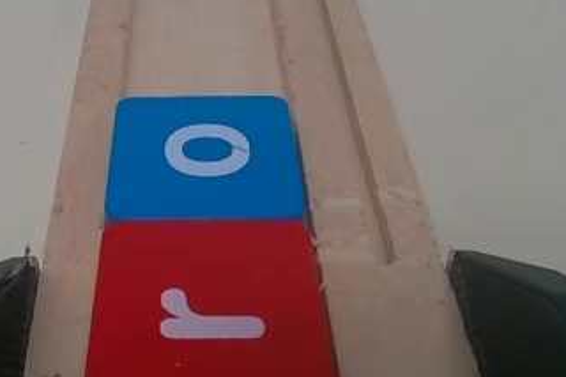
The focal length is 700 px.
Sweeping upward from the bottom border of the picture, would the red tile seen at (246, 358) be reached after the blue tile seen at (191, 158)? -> no
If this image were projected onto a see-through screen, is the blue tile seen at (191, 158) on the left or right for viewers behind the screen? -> right
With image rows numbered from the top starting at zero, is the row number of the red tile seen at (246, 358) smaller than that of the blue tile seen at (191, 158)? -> no
